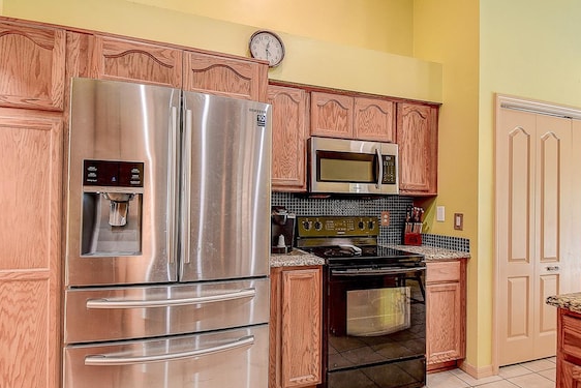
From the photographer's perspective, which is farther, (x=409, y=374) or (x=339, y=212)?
(x=339, y=212)

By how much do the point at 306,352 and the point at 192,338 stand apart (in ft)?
2.55

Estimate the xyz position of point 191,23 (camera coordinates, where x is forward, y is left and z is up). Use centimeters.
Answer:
(226, 63, 109)

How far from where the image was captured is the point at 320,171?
101 inches

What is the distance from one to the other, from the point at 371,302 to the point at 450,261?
0.76 metres

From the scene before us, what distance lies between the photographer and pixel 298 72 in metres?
2.55

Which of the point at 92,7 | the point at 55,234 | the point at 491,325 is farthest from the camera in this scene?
the point at 491,325

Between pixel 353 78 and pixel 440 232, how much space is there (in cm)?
145

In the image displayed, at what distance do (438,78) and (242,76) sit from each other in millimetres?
1751

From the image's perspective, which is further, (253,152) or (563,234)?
(563,234)

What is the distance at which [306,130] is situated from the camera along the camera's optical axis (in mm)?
2589

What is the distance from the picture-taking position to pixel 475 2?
8.63 ft

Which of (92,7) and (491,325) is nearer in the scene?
(92,7)

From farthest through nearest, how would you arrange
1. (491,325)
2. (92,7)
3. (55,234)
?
(491,325)
(92,7)
(55,234)

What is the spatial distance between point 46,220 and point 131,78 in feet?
2.82

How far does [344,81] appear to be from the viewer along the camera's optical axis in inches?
106

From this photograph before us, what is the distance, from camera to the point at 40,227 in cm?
171

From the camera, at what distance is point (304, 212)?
281cm

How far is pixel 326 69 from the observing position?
2.63 m

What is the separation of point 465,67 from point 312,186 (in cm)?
151

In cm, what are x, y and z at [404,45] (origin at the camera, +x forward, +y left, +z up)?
(338, -110, 143)

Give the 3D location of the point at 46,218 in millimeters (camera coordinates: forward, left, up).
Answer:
(1713, 1204, -124)

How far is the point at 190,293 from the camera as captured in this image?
1.72 m
